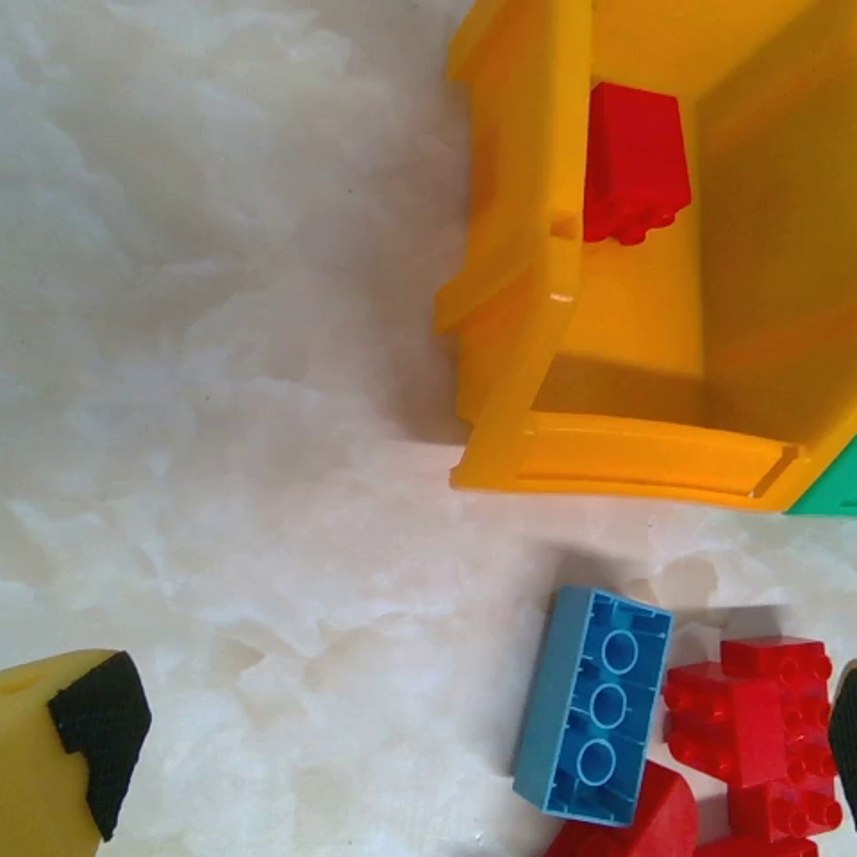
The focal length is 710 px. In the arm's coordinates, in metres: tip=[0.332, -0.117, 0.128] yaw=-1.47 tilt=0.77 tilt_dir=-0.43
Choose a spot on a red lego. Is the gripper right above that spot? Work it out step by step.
Red lego: pixel (640, 188)
Where the gripper would land: (301, 625)
Error right in the image ≈ 0.092 m
Error up in the image ≈ 0.135 m
Image right, in the arm's axes = (cos(yaw), sin(yaw)) = (cos(-1.47), sin(-1.47)) = (0.101, -0.995)
Image up, in the arm's axes = (-sin(yaw), cos(yaw)) = (0.995, 0.101)
Move = error right * image right + error up * image up = 0.092 * (0.101, -0.995) + 0.135 * (0.995, 0.101) = (0.144, -0.078) m
Target = tip + move = (0.332, -0.117) + (0.144, -0.078) = (0.476, -0.195) m
Length of the move = sqrt(0.144^2 + (-0.078)^2) = 0.164 m
Lined up (within 0.02 m)? 0.164 >= 0.02, so no
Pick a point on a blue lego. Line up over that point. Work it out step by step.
Blue lego: pixel (581, 766)
Where the gripper would land: (301, 625)
Error right in the image ≈ 0.082 m
Error up in the image ≈ -0.042 m
Image right, in the arm's axes = (cos(yaw), sin(yaw)) = (cos(-1.47), sin(-1.47)) = (0.101, -0.995)
Image up, in the arm's axes = (-sin(yaw), cos(yaw)) = (0.995, 0.101)
Move = error right * image right + error up * image up = 0.082 * (0.101, -0.995) + (-0.042) * (0.995, 0.101) = (-0.034, -0.086) m
Target = tip + move = (0.332, -0.117) + (-0.034, -0.086) = (0.298, -0.203) m
Length of the move = sqrt((-0.034)^2 + (-0.086)^2) = 0.092 m
Lined up already (within 0.02 m)? 0.092 >= 0.02, so no
